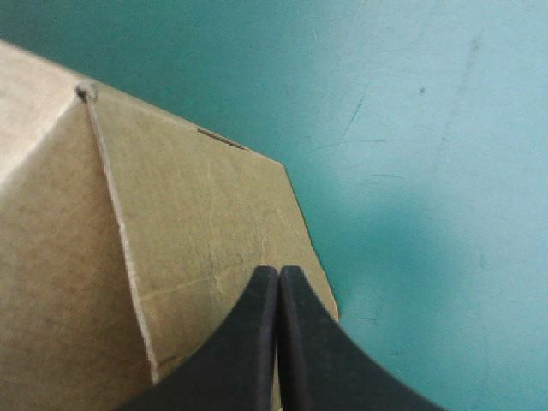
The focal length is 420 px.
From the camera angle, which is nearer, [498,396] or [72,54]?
[498,396]

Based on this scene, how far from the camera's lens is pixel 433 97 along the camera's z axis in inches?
9.85

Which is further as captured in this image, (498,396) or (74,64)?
(74,64)

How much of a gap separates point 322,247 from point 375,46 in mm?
128

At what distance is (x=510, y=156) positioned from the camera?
23.7 cm

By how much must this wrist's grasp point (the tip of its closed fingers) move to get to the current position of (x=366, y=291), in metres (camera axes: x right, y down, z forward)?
(0.055, 0.032, 0.134)

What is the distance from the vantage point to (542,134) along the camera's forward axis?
0.233 m

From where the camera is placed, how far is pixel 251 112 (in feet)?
0.927

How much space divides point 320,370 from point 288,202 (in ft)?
0.598

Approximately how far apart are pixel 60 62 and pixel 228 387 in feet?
1.079

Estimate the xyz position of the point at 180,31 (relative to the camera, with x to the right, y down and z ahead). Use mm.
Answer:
(-65, -108, 297)

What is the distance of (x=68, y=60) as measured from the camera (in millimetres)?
323

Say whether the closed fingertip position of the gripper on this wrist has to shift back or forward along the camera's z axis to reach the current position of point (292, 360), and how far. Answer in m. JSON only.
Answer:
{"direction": "back", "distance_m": 0.045}

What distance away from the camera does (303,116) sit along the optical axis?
273 mm

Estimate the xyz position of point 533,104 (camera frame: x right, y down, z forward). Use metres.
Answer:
(0.143, -0.044, 0.234)

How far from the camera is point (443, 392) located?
23.8 cm

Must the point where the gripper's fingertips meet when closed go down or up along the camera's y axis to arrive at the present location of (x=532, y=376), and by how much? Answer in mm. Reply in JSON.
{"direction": "down", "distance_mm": 69}

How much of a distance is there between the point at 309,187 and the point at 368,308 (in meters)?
0.082

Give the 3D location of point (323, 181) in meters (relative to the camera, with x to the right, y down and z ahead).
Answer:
(0.032, -0.002, 0.268)

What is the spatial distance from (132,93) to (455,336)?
10.39 inches

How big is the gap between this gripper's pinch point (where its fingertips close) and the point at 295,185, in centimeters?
15.5

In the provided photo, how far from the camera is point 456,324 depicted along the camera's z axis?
24.1 cm

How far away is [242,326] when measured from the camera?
0.281 ft

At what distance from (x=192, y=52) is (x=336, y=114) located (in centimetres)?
11.1
